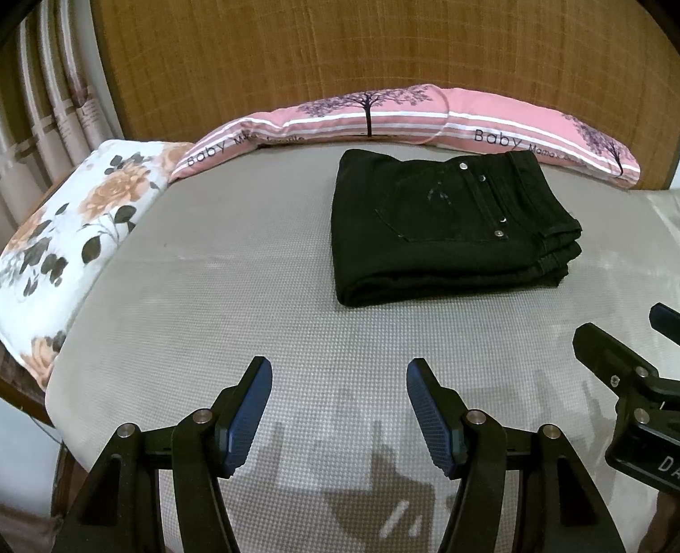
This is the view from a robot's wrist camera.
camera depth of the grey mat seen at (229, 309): 26.2 cm
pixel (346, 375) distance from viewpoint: 20.6 cm
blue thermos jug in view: NO
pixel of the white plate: not found
